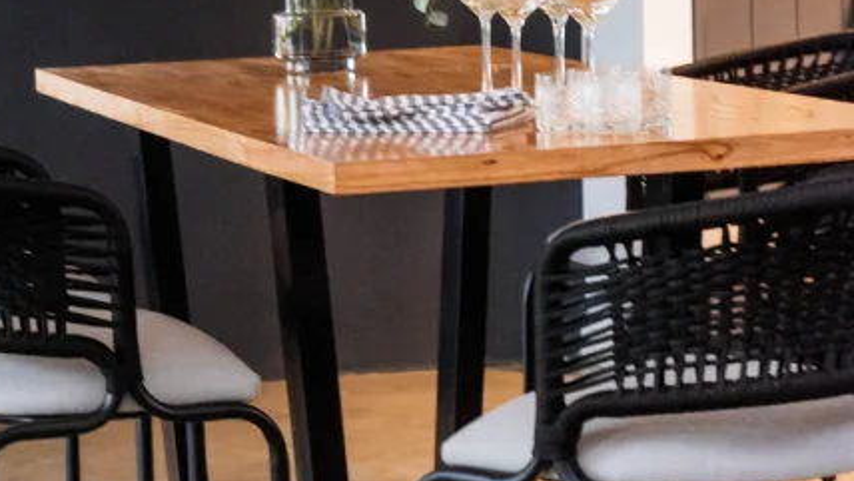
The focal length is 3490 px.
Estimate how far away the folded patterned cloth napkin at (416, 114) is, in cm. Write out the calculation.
Endpoints: (302, 114), (531, 114)
Actual size ≈ 28.8 cm
Size in the image = 531 - 302 = 229 px
Distance from the camera = focal length * actual size / size in the image = 3490 * 28.8 / 229 = 438.9 cm
